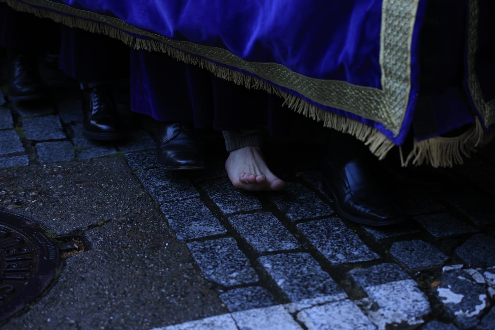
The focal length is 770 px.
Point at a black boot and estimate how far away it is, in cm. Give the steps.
Pixel: (357, 183)
Edges: (329, 140), (384, 225)
Size in the image = sqrt((384 - 329)**2 + (225 - 140)**2) = 101 px
Actual size ~ 22.5 cm
Distance from the camera = focal length * actual size / size in the image = 770 * 22.5 / 101 = 171.5 cm
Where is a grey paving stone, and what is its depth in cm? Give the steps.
Pixel: (301, 278)
Edges: (258, 257), (343, 298)
Size in the image = sqrt((343 - 258)**2 + (298 - 257)**2) = 94 px
Actual size ~ 18.6 cm
Distance from the camera = focal length * actual size / size in the image = 770 * 18.6 / 94 = 152.4 cm
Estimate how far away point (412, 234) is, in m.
1.648
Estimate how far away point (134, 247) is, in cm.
161.3
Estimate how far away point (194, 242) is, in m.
1.621
